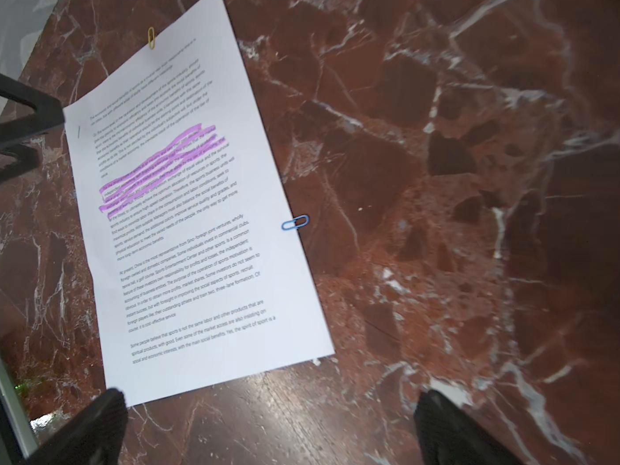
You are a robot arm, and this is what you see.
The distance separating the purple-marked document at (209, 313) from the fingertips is 154 millimetres.
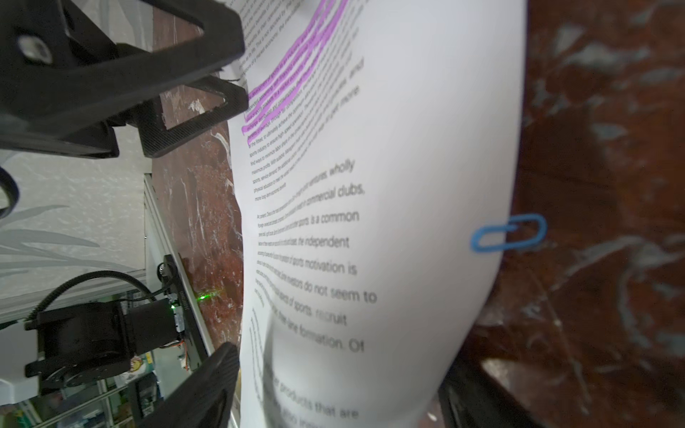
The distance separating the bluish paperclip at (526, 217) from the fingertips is 80 millimetres.
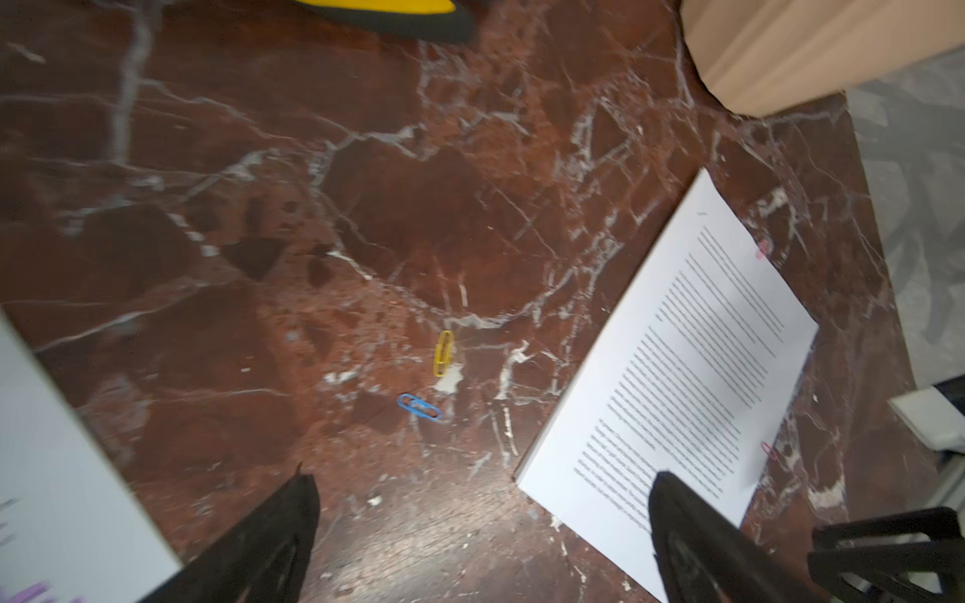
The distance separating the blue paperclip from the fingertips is 123 millimetres.
